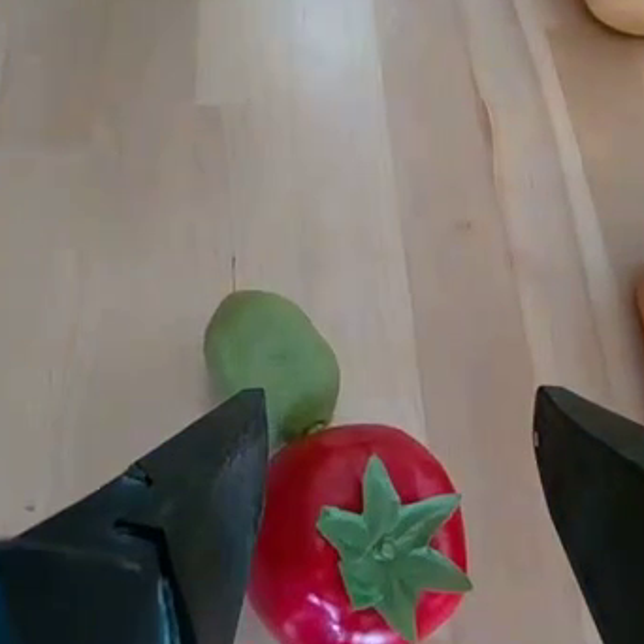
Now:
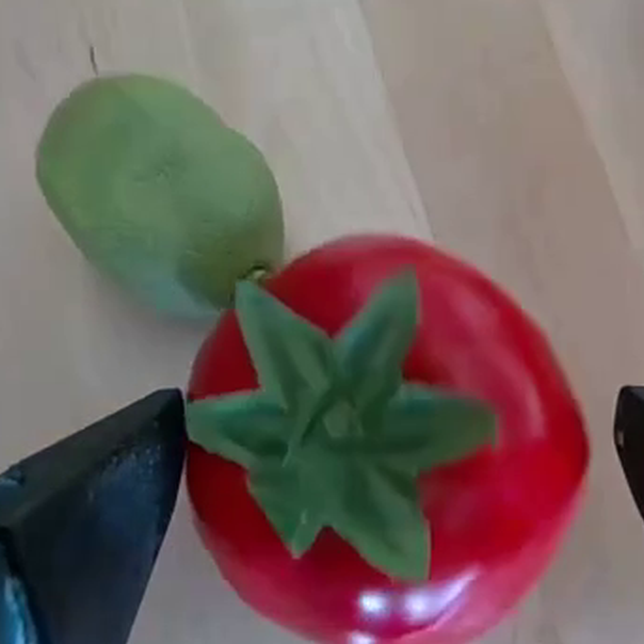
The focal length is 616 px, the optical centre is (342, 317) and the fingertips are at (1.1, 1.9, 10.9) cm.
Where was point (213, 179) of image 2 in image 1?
[307, 370]
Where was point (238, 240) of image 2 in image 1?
[312, 407]
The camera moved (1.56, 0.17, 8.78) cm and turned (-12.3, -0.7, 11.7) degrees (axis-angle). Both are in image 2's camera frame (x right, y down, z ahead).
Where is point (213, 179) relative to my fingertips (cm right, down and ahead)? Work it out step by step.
In image 1: (307, 370)
Lens distortion: small
With the camera's turn undone = (307, 370) rotated by (12.3, 0.7, -11.7) degrees = (312, 243)
Disparity in x = 312 − 213 = 99 px
Pixels from centre = 312 − 342 = -30 px
Depth = (focal length × move right − pixels from centre × move ahead) ÷ disparity = (616 × 1.56 − (-30) × 8.78) ÷ 99 = (960.96 − (-263.4)) ÷ 99 = 1224.36 ÷ 99 = 12.4 cm
Right of the camera = (x − centre x) × depth ÷ focal length = (213 − 342) × 12.4 ÷ 616 = -2.6 cm
Down from the camera = (y − centre y) × depth ÷ focal length = (179 − 317) × 12.4 ÷ 616 = -2.8 cm
From the fingertips = (right, down, depth) − fingertips = (-2.6, -2.8, 12.4) − (1.1, 1.9, 10.9) = (-3.7, -4.7, 1.5) cm
Is that point where the fingertips would close? no
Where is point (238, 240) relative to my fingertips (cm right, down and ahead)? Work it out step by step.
In image 1: (312, 407)
Lens distortion: small
With the camera's turn undone = (312, 407) rotated by (12.3, 0.7, -11.7) degrees = (325, 278)
Disparity in x = 325 − 238 = 87 px
Pixels from centre = 325 − 342 = -17 px
Depth = (focal length × move right − pixels from centre × move ahead) ÷ disparity = (616 × 1.56 − (-17) × 8.78) ÷ 87 = (960.96 − (-149.26)) ÷ 87 = 1110.22 ÷ 87 = 12.8 cm
Right of the camera = (x − centre x) × depth ÷ focal length = (238 − 342) × 12.8 ÷ 616 = -2.2 cm
Down from the camera = (y − centre y) × depth ÷ focal length = (240 − 317) × 12.8 ÷ 616 = -1.6 cm
From the fingertips = (right, down, depth) − fingertips = (-2.2, -1.6, 12.8) − (1.1, 1.9, 10.9) = (-3.3, -3.5, 1.9) cm
Is that point where the fingertips would close? no
